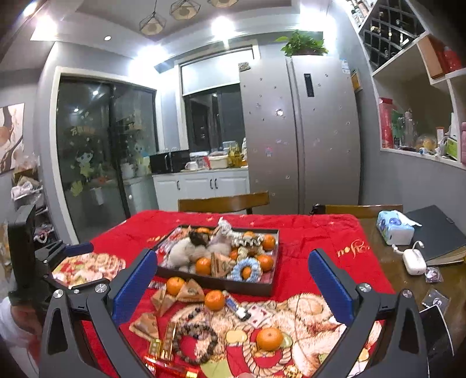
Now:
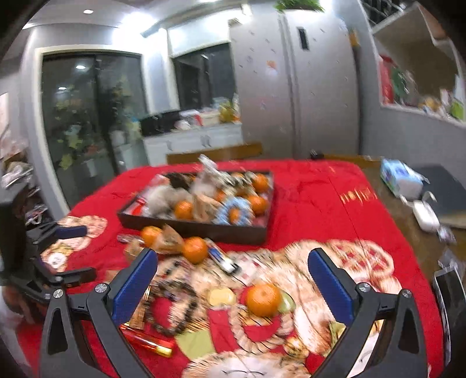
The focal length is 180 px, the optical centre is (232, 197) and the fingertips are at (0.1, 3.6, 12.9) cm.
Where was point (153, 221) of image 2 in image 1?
[177, 273]
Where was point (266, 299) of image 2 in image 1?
[271, 338]
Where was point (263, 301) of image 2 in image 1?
[268, 339]
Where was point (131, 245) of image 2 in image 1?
[157, 292]
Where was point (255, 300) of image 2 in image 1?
[263, 339]
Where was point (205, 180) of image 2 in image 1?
[221, 240]
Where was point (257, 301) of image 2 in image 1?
[263, 339]
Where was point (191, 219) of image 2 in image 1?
[210, 274]
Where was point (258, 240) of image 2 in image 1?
[265, 292]
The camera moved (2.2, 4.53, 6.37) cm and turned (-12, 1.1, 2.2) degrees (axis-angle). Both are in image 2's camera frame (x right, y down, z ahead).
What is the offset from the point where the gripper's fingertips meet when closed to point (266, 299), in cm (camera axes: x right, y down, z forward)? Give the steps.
Same point in image 1: (271, 338)
Lens distortion: too large to triangulate
Estimated depth ≈ 16.0 cm
Right of the camera ≈ 3.5 cm
Down from the camera ≈ 10.4 cm
From the fingertips = (right, down, depth) - fingertips = (3.5, 10.4, 16.0) - (0.1, 3.6, 12.9) = (3.4, 6.8, 3.1) cm
Would closing now pinch that exact spot? no
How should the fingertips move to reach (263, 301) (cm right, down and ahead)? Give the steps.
Same point in image 1: (268, 339)
Lens distortion: too large to triangulate
Estimated depth ≈ 15.9 cm
Right of the camera ≈ 3.2 cm
Down from the camera ≈ 10.6 cm
From the fingertips = (right, down, depth) - fingertips = (3.2, 10.6, 15.9) - (0.1, 3.6, 12.9) = (3.1, 7.0, 3.0) cm
Would closing now pinch that exact spot? no
